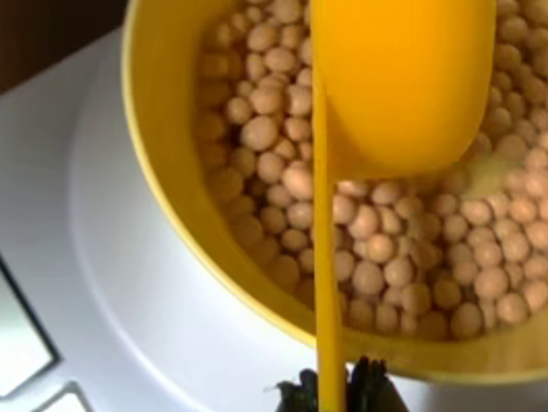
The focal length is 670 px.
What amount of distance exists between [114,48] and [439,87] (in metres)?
0.104

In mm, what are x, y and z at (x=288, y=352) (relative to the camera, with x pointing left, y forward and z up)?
(-3, 148, -32)

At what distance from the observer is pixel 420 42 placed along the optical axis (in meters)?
0.117

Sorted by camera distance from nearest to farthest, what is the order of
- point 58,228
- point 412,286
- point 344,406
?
1. point 344,406
2. point 412,286
3. point 58,228

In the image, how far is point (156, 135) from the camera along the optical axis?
13.0 centimetres

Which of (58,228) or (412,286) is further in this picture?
(58,228)

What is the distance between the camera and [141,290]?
0.509 feet

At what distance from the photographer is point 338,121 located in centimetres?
12.4

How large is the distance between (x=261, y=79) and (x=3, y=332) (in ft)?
0.288

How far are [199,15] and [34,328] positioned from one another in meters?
0.085

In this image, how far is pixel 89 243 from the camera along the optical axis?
160 millimetres

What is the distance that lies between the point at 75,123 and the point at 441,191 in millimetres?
98

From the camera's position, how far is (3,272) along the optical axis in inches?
6.78

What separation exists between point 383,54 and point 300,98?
0.117 feet

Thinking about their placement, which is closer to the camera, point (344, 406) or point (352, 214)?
point (344, 406)

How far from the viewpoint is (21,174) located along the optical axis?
17.9 centimetres

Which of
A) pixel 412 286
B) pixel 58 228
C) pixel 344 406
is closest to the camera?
pixel 344 406

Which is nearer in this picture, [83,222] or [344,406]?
[344,406]

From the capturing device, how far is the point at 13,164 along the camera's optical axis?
180mm

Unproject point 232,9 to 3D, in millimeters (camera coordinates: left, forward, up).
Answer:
(9, 158, 46)

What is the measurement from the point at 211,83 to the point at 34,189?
6.0 cm

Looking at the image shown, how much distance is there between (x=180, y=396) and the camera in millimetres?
156

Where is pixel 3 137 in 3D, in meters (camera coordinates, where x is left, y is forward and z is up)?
(0.072, 0.183, 0.018)
